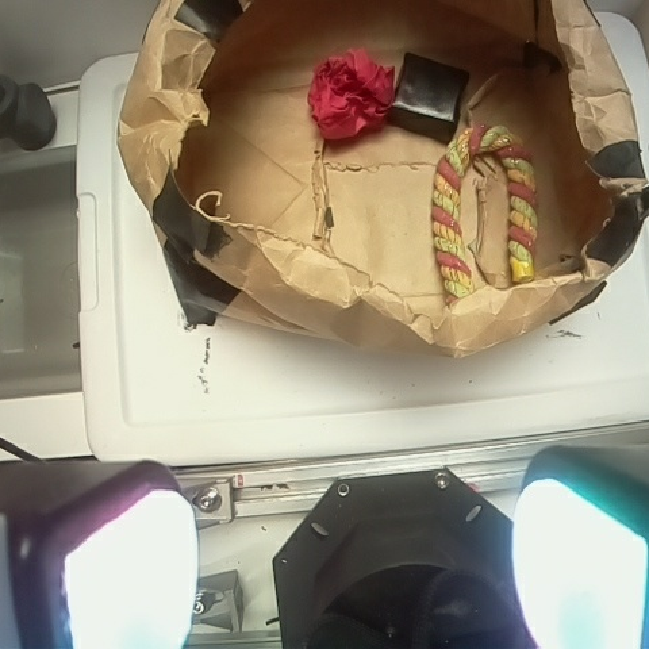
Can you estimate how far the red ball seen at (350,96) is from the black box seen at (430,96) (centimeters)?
Roughly 5.3 cm.
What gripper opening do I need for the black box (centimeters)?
Roughly 4.3 cm.
